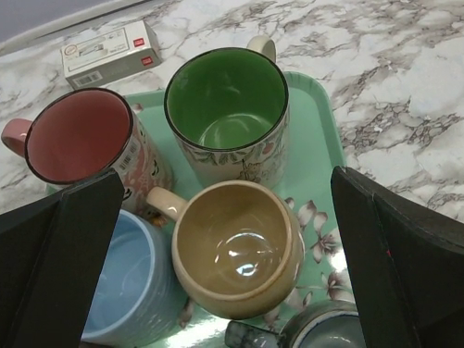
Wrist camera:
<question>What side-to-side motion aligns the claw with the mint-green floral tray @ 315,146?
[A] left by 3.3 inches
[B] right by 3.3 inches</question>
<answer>[B] right by 3.3 inches</answer>
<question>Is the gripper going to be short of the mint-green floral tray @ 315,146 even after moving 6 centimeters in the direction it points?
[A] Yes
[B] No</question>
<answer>[A] Yes</answer>
